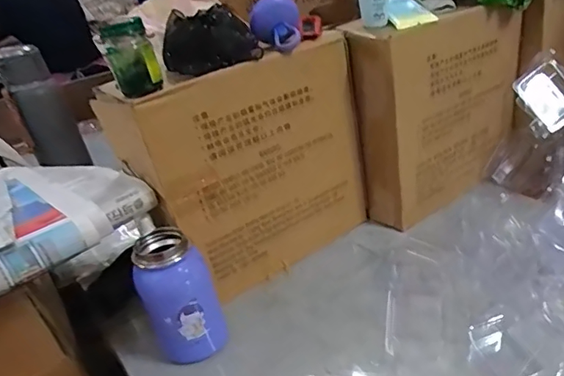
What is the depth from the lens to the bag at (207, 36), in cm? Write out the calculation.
Opposite edges: (162, 50), (263, 50)
Physical size across the view ≈ 11.0 cm
Size in pixels = 263 − 162 = 101 px
Focal length ≈ 500 px
Distance from the camera = focal length × physical size ÷ size in pixels = 500 × 11.0 ÷ 101 = 54.5 cm
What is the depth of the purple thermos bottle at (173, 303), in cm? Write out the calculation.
Opposite edges: (152, 230), (206, 358)
Physical size across the view ≈ 15.1 cm
Size in pixels = √((206 − 152)² + (358 − 230)²) = 139 px
Distance from the camera = focal length × physical size ÷ size in pixels = 500 × 15.1 ÷ 139 = 54.3 cm
